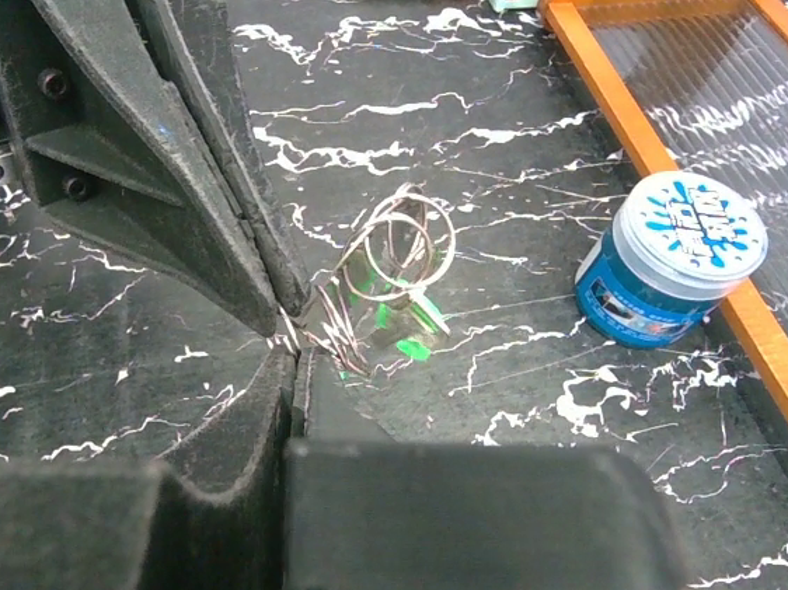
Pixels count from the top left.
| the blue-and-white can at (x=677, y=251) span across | 6.2 cm |
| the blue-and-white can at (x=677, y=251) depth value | 27.3 cm |
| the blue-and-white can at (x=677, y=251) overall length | 9.2 cm |
